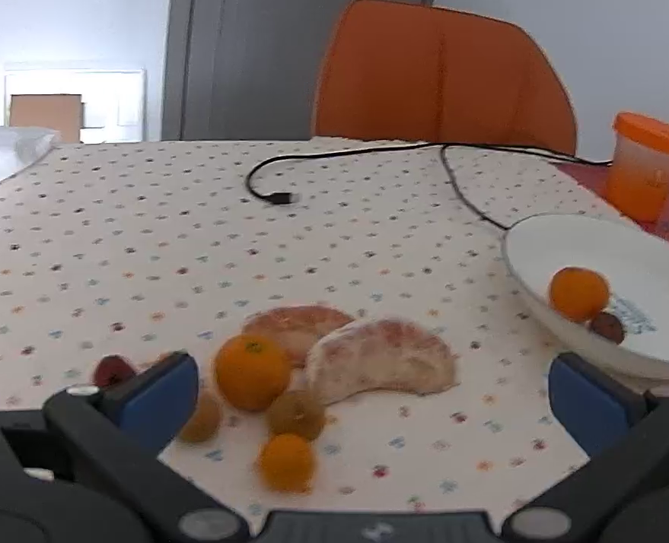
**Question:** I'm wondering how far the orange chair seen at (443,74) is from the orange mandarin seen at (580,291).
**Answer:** 64.5 centimeters

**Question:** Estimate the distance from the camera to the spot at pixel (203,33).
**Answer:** 162.9 centimeters

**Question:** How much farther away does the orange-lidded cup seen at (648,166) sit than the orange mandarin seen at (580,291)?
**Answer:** 20.5 centimeters

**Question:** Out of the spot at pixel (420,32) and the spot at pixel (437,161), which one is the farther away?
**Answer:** The spot at pixel (420,32)

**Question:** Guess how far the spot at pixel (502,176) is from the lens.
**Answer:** 63.3 centimeters

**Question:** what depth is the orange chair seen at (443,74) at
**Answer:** 90.0 centimeters

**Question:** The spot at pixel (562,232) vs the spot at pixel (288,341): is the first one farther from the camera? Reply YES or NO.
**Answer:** YES

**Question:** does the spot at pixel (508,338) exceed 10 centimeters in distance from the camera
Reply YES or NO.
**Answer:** YES

